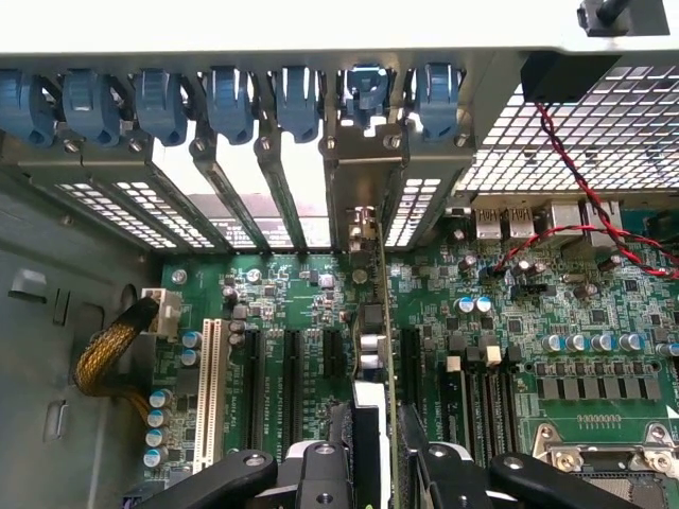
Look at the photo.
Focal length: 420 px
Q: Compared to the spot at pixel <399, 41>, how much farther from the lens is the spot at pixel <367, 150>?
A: 1.6 inches
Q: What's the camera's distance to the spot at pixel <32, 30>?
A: 3.6 inches
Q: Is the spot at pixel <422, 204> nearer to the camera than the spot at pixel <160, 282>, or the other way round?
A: the spot at pixel <422, 204>
